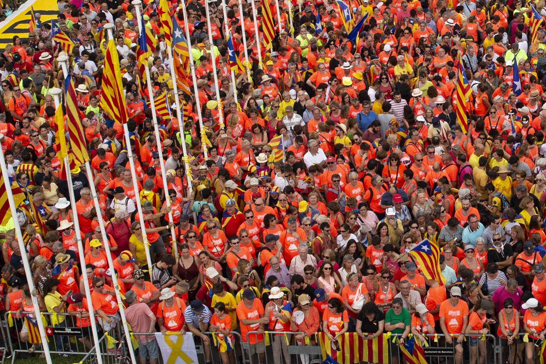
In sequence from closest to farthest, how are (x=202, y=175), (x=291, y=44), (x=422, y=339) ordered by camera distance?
(x=422, y=339) → (x=202, y=175) → (x=291, y=44)

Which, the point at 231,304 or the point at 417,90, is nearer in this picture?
the point at 231,304

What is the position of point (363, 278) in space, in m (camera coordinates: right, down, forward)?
(1.36, 1.45, 15.67)

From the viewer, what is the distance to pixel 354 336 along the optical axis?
15329mm

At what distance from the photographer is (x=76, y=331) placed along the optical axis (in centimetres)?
1692

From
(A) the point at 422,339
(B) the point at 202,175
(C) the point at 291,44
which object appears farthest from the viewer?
(C) the point at 291,44

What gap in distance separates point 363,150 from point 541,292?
5039 millimetres

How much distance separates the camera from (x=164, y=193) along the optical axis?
19.8 metres

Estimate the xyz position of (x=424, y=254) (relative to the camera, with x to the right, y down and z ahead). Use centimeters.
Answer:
(226, 107, 1543)

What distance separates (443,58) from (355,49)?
2.68 meters

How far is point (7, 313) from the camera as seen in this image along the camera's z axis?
17057 millimetres

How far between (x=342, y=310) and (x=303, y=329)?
2.13 ft

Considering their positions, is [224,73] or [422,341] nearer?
[422,341]

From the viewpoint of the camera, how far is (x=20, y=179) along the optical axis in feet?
66.4

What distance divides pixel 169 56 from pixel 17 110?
165 inches

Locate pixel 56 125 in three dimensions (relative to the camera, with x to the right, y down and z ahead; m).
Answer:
(-3.17, -0.83, 15.70)

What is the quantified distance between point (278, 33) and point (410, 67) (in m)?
7.31

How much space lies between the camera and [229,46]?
2534 cm

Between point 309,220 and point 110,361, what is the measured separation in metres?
3.87

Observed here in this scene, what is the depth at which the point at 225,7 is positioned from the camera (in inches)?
983

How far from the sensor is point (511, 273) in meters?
15.0

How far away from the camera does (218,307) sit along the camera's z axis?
16027 millimetres

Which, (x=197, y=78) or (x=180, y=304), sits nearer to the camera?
(x=180, y=304)
